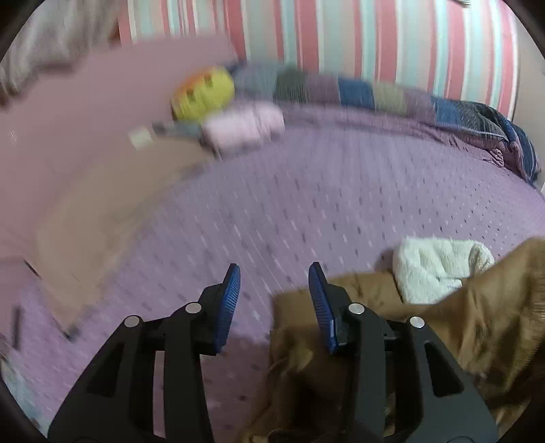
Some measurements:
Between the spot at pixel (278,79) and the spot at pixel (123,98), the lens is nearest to the spot at pixel (123,98).
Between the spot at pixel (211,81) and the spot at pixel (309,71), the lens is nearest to the spot at pixel (211,81).
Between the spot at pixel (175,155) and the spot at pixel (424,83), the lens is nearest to the spot at pixel (175,155).
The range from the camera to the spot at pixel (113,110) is 21 inches.
